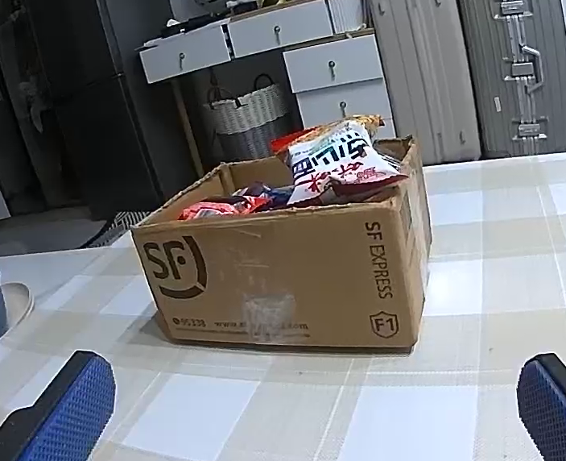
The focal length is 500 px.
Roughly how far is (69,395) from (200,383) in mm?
272

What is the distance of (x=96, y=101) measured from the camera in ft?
7.059

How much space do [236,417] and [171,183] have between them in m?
2.063

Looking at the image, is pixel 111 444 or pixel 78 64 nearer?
pixel 111 444

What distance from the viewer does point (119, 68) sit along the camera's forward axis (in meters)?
2.014

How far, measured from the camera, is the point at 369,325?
320 millimetres

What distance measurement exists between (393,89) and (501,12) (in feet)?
1.571

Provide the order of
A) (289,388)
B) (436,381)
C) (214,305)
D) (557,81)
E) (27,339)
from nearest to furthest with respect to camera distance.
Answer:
(436,381)
(289,388)
(214,305)
(27,339)
(557,81)

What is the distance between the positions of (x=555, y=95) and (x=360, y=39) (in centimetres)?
71.0

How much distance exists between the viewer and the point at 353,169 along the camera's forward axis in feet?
1.013

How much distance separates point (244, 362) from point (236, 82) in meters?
1.964

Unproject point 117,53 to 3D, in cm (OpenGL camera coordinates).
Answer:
(-73.6, 76.6, -199.0)

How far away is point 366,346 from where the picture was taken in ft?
1.081

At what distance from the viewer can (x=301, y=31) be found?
171.4 cm

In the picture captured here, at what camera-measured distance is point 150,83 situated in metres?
2.151

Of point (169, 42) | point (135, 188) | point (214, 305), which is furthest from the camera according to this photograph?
point (135, 188)

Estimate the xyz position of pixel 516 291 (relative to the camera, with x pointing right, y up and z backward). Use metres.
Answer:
(0.176, -0.047, -0.345)

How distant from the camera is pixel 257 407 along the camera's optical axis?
31.5 cm

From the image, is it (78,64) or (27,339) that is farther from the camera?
(78,64)

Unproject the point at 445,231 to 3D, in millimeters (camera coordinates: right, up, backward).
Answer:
(158, -2, -464)

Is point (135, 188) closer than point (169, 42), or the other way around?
point (169, 42)

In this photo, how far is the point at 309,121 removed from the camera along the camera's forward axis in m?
1.861

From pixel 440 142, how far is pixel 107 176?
1.583 m
